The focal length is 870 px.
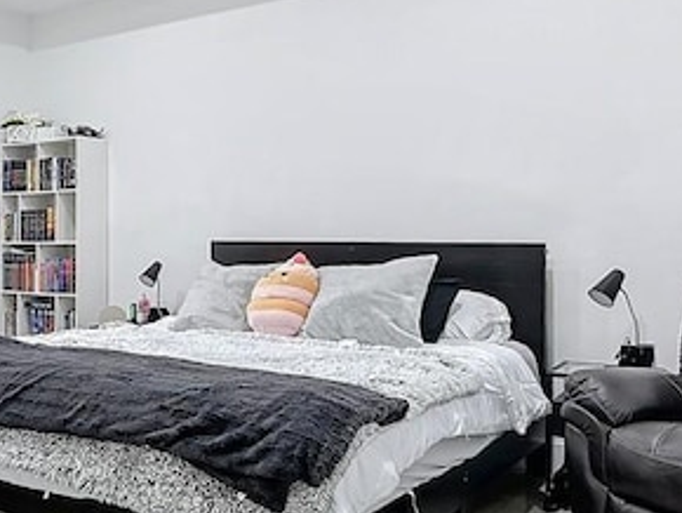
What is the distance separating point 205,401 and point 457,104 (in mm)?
2568

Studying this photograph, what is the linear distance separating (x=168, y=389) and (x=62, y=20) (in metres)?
4.28

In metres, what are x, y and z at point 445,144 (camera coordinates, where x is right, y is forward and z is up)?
(0.52, 4.59, 0.57)

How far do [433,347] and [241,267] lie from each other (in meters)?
1.38

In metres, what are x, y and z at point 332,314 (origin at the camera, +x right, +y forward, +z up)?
(-0.05, 3.97, -0.26)

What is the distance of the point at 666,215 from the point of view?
4.08 m

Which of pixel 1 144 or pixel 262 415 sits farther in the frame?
pixel 1 144

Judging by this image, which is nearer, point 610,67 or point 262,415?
point 262,415

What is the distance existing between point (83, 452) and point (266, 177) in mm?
2718

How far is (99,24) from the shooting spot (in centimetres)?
581

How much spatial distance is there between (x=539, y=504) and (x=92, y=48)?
406cm

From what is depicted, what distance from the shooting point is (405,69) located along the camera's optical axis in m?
4.68

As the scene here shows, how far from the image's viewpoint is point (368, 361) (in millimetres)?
3239

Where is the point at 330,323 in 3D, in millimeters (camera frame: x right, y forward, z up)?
(-59, 3951, -300)

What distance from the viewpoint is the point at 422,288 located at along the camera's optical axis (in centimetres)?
407

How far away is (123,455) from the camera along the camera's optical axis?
103 inches

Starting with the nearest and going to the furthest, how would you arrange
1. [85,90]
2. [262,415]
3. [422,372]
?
1. [262,415]
2. [422,372]
3. [85,90]

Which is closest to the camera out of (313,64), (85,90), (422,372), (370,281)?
(422,372)

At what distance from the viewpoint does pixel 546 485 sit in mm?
4107

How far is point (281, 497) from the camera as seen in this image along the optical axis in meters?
2.30

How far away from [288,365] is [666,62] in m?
2.22

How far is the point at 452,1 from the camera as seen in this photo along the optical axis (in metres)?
4.56

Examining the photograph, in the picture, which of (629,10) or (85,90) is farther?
(85,90)
